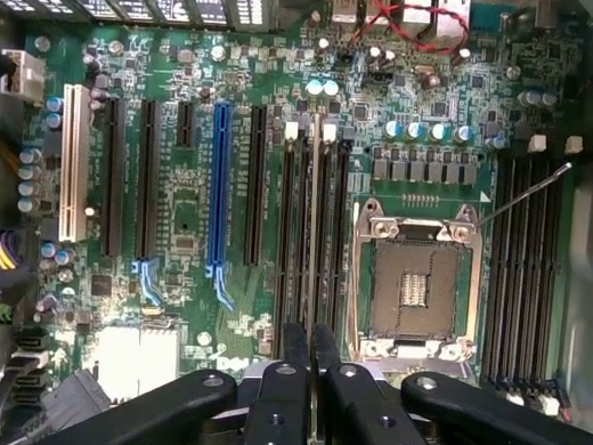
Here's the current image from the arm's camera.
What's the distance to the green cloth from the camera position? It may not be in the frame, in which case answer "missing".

missing

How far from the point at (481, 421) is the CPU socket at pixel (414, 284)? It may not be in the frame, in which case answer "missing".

roughly 176 millimeters

